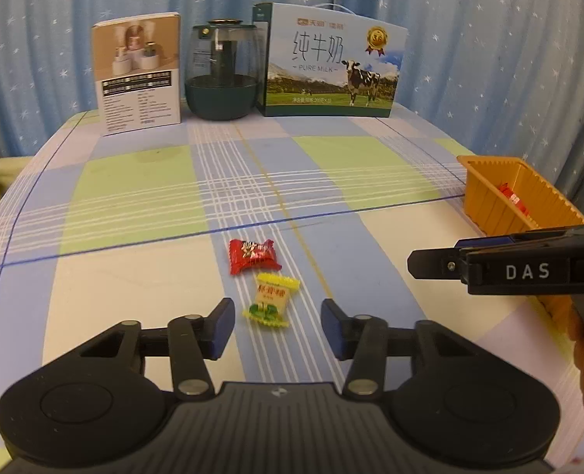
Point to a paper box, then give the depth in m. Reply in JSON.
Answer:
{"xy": [138, 74], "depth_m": 0.334}

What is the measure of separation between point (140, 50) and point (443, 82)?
2.526ft

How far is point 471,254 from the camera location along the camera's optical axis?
13.0 cm

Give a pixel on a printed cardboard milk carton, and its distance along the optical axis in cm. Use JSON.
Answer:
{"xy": [331, 62], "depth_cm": 43.2}

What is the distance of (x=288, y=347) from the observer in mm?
182

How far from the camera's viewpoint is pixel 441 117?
750 millimetres

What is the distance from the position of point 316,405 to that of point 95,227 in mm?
264

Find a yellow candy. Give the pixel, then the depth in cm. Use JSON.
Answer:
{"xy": [270, 299], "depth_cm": 19.4}

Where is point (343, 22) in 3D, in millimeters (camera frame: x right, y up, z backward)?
(91, 361, -386)

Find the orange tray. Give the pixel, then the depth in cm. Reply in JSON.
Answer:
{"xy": [491, 205], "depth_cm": 27.4}

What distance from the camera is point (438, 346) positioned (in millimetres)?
81

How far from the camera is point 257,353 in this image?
175mm

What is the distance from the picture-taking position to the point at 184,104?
0.46 metres

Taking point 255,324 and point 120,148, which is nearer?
point 255,324

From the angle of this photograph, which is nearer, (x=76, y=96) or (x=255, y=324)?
(x=255, y=324)

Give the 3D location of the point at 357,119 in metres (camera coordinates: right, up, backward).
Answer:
(0.126, 0.223, -0.510)

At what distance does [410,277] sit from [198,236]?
0.621ft

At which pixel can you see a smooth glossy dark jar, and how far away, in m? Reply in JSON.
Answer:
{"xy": [221, 71], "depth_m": 0.383}

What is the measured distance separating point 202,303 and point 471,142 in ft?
3.14

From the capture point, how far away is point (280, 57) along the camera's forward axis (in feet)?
1.32

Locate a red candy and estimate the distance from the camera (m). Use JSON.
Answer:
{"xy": [254, 255], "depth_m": 0.216}

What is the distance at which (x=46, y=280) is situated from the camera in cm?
17.9

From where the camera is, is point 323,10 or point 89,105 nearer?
point 323,10
